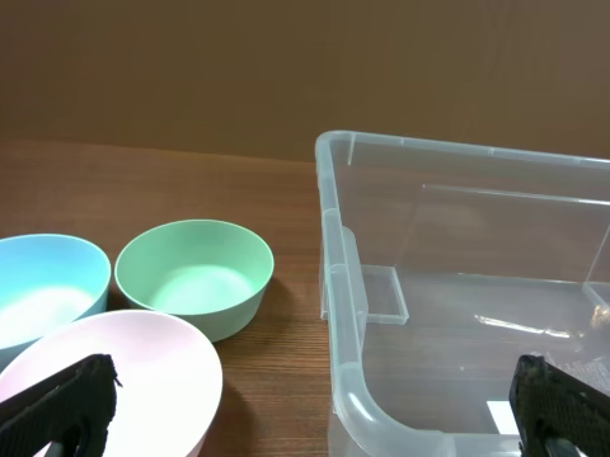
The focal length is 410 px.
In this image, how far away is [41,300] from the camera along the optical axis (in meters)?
0.331

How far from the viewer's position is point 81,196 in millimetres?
473

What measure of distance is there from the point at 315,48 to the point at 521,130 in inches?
12.88

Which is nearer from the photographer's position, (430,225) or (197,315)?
(197,315)

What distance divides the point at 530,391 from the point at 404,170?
0.277 meters

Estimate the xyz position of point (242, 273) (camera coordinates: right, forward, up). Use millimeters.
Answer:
(-56, 373, -41)

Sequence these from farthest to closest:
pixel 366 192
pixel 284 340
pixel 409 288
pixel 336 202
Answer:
pixel 409 288 → pixel 366 192 → pixel 284 340 → pixel 336 202

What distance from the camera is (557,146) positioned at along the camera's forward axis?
2.025 ft

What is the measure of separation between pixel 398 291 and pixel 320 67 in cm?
31.8

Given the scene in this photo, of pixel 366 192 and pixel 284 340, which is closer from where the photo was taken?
pixel 284 340

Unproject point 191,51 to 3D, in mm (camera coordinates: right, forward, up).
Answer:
(-143, 522, 223)

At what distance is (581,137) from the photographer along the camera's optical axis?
61.1 centimetres

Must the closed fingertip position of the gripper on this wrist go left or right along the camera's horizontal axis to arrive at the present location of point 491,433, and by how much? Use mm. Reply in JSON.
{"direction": "right", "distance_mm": 122}

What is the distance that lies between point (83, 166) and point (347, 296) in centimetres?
47.5

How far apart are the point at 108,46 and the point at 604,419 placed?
0.599 meters

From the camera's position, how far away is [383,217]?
1.212 ft

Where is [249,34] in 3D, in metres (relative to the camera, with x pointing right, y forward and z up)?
(-0.068, 0.512, 0.240)

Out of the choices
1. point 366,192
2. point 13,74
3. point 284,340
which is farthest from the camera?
point 13,74

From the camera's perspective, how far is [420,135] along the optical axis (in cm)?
59.7

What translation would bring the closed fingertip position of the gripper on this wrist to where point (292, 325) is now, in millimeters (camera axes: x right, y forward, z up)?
(-11, 242, -45)

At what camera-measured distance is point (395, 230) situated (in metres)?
0.377

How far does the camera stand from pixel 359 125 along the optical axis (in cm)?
58.5

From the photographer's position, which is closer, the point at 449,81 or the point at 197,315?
the point at 197,315

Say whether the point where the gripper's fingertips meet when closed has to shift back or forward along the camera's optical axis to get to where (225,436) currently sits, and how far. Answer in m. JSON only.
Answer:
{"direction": "forward", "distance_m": 0.159}

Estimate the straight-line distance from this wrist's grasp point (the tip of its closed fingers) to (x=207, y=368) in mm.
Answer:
173

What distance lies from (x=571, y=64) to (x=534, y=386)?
24.32 inches

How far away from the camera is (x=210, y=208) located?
0.481 meters
